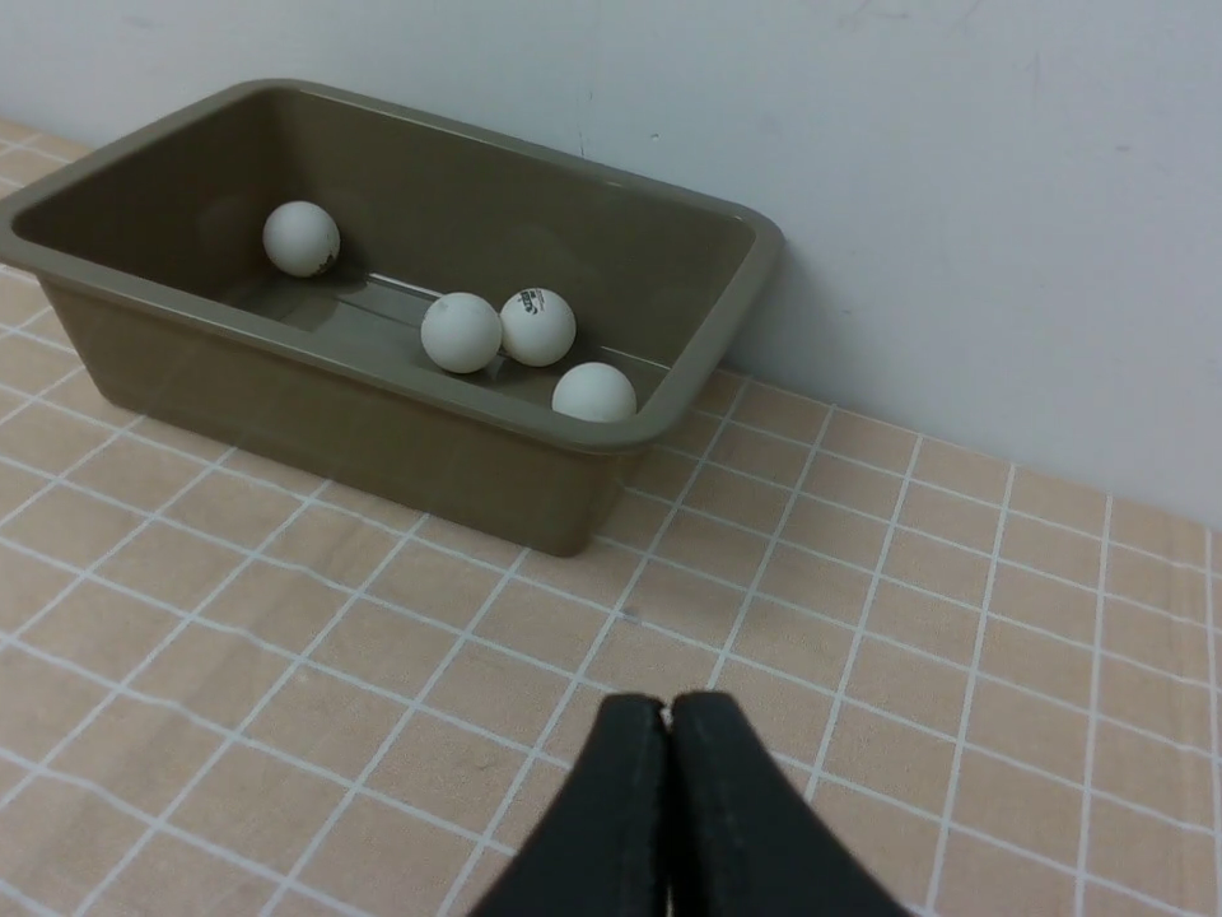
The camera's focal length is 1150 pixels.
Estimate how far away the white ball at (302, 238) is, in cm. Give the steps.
Actual size ≈ 4.0 cm
Edge pixels: (302, 201), (302, 277)
Apparent size = 277 - 201 = 76 px
Depth = focal length · actual size / apparent size = 1150 · 4.0 / 76 = 60.5 cm
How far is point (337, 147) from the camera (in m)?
0.623
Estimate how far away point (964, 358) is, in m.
0.584
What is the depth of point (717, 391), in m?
0.614
